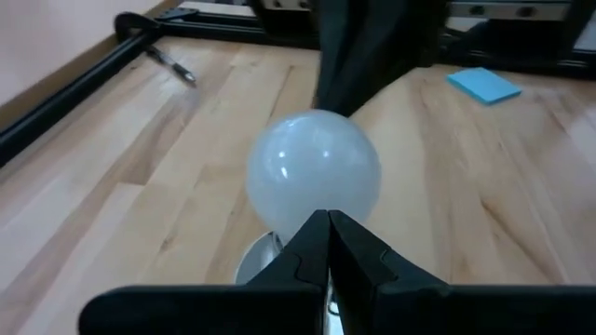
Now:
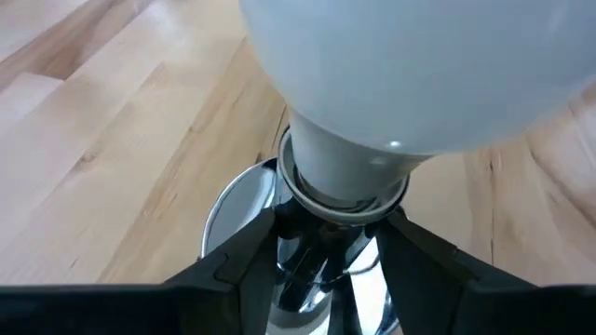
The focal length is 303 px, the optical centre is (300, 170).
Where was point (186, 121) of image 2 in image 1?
[229, 206]
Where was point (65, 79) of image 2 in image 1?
[145, 184]
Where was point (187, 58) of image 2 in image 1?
[223, 157]
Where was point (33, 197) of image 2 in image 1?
[139, 271]
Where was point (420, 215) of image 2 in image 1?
hidden
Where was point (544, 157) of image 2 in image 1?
[492, 205]
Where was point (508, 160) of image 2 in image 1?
[464, 210]
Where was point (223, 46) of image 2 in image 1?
[247, 144]
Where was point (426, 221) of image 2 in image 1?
hidden
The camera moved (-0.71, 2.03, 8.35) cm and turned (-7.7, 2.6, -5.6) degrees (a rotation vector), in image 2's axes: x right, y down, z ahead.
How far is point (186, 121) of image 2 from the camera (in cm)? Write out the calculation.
Same point in image 1: (229, 206)
Lens distortion: small
With the camera's turn undone = (229, 206) rotated by (7.7, -2.6, 5.6) degrees = (214, 158)
Disparity in y = 158 - 121 = 37 px
Pixels from centre = 158 - 170 = -12 px
Depth = (focal length * move down - pixels from centre * move ahead) / disparity = (303 * 2.03 - (-12) * 8.35) / 37 = (615.09 - (-100.2)) / 37 = 715.29 / 37 = 19.3 cm
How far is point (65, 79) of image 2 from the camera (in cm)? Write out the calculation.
Same point in image 1: (145, 184)
Lens distortion: small
With the camera's turn undone = (145, 184) rotated by (7.7, -2.6, 5.6) degrees = (128, 127)
Disparity in x = 128 - 65 = 63 px
Pixels from centre = 128 - 300 = -172 px
Depth = (focal length * move right - pixels from centre * move ahead) / disparity = (303 * (-0.71) - (-172) * 8.35) / 63 = (-215.13 - (-1436.2)) / 63 = 1221.07 / 63 = 19.4 cm
